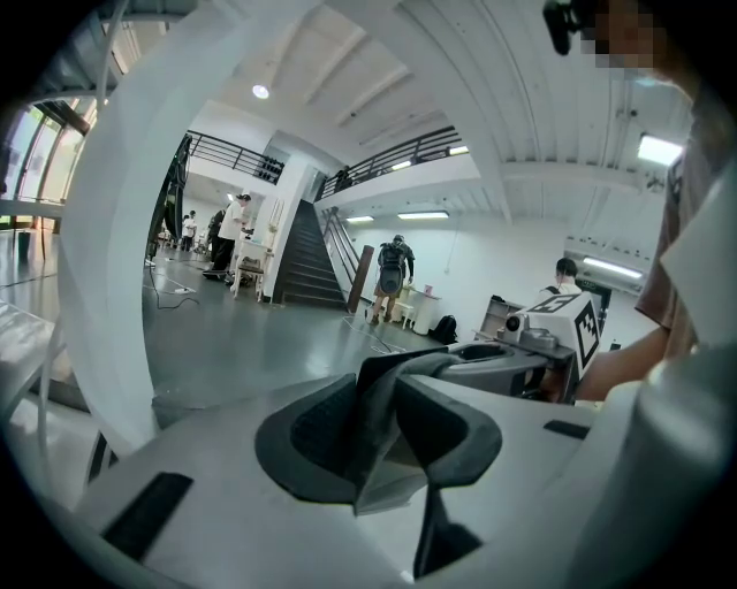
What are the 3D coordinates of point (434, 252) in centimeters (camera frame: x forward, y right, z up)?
(347.6, 131.1, 85.2)

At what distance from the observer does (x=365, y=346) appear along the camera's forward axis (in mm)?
1831

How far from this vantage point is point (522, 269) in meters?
2.253

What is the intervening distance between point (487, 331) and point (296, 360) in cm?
273.2

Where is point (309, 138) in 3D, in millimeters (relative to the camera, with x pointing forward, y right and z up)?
(4590, -2159, 5308)

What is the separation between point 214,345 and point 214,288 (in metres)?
1.557

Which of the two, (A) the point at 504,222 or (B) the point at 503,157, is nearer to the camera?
(B) the point at 503,157

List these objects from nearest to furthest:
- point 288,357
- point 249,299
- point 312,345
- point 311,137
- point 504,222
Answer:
point 288,357 → point 312,345 → point 249,299 → point 504,222 → point 311,137

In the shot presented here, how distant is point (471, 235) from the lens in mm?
2941

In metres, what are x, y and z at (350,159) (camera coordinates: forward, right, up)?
(5.515, -0.804, 5.000)

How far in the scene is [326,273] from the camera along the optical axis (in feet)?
11.513

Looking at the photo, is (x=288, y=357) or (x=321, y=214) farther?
(x=321, y=214)

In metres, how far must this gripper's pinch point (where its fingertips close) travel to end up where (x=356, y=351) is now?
1.639

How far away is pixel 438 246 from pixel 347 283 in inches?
84.40

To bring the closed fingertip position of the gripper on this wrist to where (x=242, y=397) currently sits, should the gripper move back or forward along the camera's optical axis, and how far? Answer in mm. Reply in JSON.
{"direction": "forward", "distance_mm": 560}

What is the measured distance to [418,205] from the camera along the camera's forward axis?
11.443 ft

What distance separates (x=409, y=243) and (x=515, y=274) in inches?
92.33

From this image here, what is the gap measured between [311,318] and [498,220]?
3.484 metres

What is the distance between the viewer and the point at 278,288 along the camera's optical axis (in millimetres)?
2247

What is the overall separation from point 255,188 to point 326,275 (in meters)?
4.065

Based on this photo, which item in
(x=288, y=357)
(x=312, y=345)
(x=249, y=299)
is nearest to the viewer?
(x=288, y=357)

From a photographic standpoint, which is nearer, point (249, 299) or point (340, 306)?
point (249, 299)

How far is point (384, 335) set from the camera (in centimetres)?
241.7

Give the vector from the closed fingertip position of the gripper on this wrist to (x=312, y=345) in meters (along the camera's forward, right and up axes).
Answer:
(1.385, -0.549, -0.428)

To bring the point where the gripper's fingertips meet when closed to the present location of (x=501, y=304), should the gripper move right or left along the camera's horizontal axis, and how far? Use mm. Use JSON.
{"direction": "right", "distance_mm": 2012}

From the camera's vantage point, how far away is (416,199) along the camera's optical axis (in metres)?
3.087

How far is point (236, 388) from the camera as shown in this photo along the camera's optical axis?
708 millimetres
